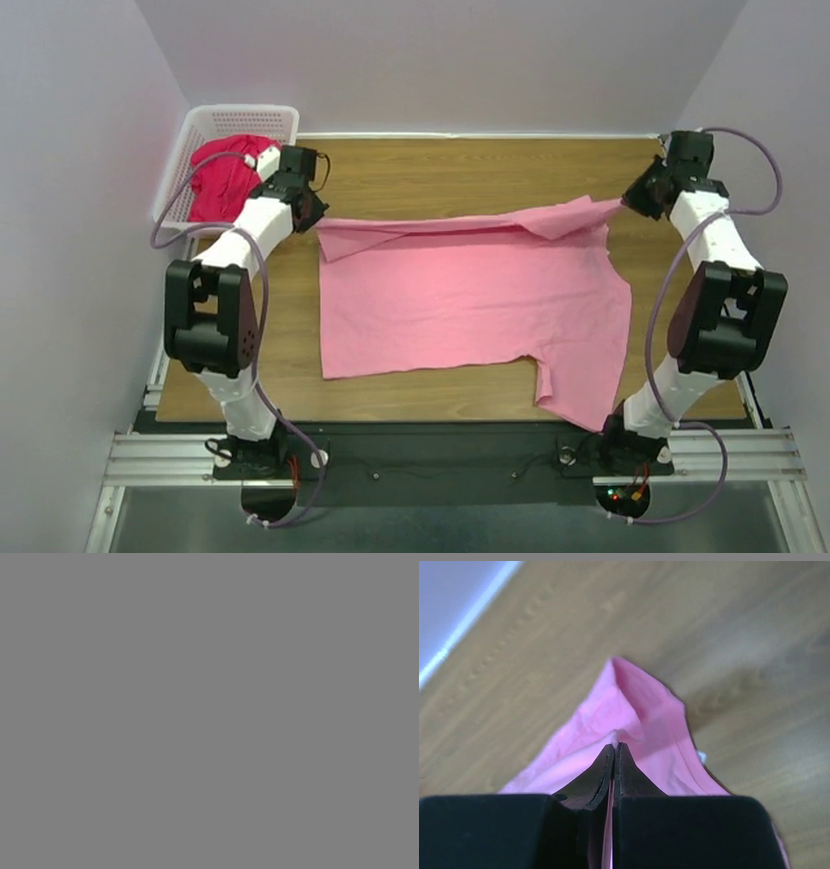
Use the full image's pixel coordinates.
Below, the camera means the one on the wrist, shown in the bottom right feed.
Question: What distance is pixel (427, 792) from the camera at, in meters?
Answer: 0.515 m

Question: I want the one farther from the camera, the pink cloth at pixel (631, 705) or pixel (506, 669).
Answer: Pixel (506, 669)

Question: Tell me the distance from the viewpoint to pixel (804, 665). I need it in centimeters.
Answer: 23.5 cm

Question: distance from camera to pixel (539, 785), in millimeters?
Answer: 374 mm

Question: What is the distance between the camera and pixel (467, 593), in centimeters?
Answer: 39.3 cm

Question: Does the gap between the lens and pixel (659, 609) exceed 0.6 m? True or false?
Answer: False

